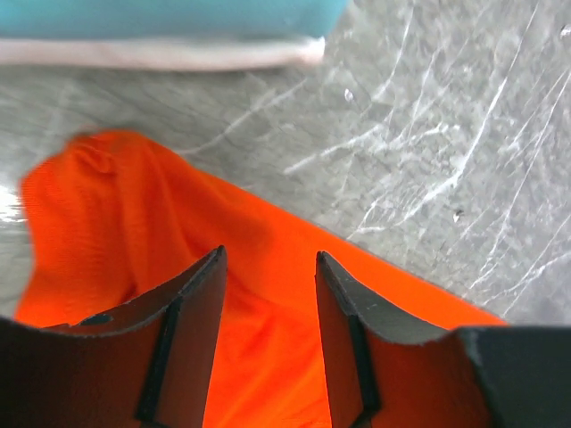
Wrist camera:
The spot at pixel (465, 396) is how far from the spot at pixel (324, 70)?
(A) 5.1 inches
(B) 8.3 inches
B
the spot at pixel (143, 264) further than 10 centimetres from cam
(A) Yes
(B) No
A
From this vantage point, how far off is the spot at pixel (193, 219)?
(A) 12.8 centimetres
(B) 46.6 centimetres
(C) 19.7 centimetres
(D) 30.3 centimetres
C
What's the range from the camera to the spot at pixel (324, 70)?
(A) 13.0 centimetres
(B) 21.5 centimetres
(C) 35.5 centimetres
B
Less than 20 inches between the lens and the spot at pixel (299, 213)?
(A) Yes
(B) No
A
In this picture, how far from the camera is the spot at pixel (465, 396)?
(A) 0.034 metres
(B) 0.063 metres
A
